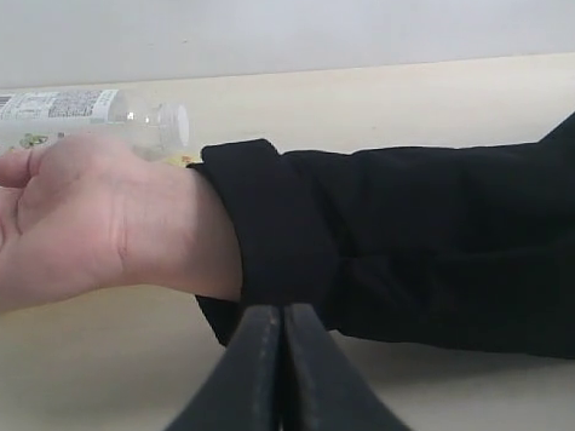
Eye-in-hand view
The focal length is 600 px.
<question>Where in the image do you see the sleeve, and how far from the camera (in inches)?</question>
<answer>(431, 231), 11.1 inches</answer>
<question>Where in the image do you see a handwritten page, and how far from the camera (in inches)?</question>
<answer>no handwritten page in view</answer>
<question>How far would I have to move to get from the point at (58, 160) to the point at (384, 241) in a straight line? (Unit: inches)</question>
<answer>6.2</answer>
